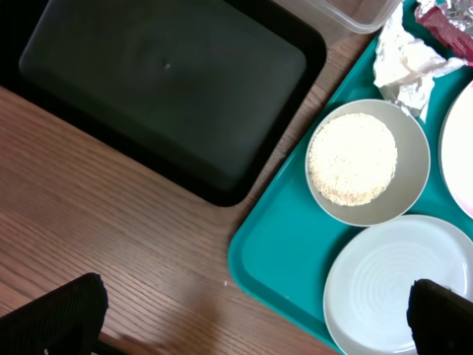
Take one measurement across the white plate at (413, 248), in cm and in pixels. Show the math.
Actual size ≈ 18.5 cm
Edges: (330, 333), (467, 237)
Size in pixels = sqrt((467 - 330)^2 + (333 - 237)^2) = 167 px
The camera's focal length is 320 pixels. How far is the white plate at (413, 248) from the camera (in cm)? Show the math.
Distance from the camera = focal length * actual size / size in pixels = 320 * 18.5 / 167 = 35.4 cm
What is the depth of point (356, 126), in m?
0.327
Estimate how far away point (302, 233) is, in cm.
35.4
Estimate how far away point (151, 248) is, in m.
0.349
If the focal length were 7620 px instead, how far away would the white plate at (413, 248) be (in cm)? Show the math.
Distance from the camera = focal length * actual size / size in pixels = 7620 * 18.5 / 167 = 844.1 cm
